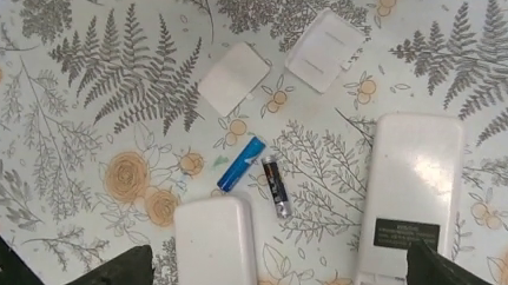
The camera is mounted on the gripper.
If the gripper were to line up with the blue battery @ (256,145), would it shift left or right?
left
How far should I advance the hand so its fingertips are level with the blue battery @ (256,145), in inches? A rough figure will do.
6
